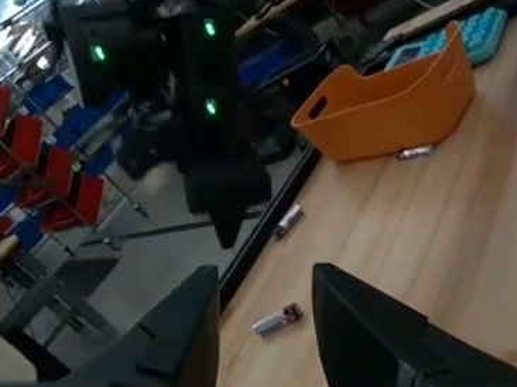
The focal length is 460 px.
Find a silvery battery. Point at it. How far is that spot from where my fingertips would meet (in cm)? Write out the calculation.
Where the fingertips would meet: pixel (260, 289), depth ≈ 11.0 cm
Silvery battery: pixel (288, 315), depth ≈ 43.7 cm
Forward = object depth − fingertip depth = 43.7 − 11.0 = 32.7 cm
Right of the fingertips ≈ 5.8 cm
Down from the fingertips ≈ 8.3 cm
Distance = √(forward² + right² + down²) = √(32.7² + 5.8² + 8.3²) = 34.2 cm
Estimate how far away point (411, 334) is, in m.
0.07
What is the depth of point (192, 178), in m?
0.34
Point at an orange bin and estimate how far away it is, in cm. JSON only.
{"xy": [373, 115], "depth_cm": 50.7}
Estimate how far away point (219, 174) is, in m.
0.33
